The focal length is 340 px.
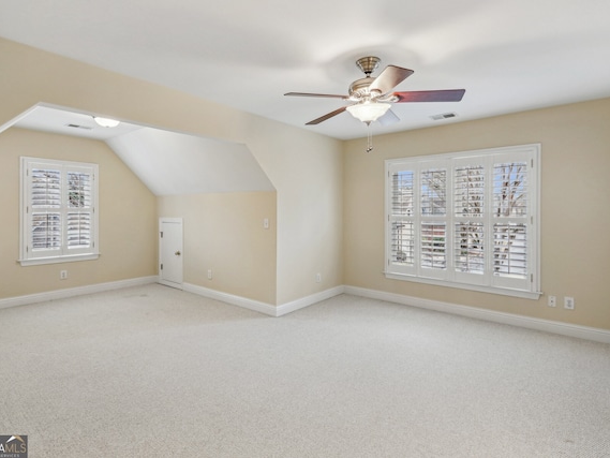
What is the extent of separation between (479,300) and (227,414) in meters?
3.34

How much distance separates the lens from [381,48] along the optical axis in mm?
2440

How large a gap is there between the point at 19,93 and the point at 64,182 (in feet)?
10.5

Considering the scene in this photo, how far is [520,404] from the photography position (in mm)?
2369

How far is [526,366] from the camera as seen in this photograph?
117 inches

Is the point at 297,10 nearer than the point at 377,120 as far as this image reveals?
Yes

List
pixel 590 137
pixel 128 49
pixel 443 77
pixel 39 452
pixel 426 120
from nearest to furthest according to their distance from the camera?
pixel 39 452, pixel 128 49, pixel 443 77, pixel 590 137, pixel 426 120

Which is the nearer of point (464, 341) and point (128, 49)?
point (128, 49)

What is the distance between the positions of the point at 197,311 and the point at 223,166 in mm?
1927

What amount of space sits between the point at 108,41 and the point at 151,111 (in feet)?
2.52

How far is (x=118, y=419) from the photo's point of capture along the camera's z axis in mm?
2172

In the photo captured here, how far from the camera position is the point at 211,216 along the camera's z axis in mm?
5208

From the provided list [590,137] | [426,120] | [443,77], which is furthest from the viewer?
[426,120]

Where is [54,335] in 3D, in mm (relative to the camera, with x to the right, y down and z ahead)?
(-2632, 1114, 3584)

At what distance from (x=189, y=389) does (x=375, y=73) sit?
288 cm

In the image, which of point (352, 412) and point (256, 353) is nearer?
point (352, 412)

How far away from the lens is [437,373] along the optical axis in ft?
9.27

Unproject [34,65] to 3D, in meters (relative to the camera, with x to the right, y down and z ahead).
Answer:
(-1.93, -1.16, 2.44)

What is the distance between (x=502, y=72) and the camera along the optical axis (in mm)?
2824

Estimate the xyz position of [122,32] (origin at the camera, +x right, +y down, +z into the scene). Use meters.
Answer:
(-1.18, -1.27, 2.22)

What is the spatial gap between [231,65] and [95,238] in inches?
165

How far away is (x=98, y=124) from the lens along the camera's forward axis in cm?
454

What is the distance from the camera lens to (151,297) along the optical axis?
5.21m
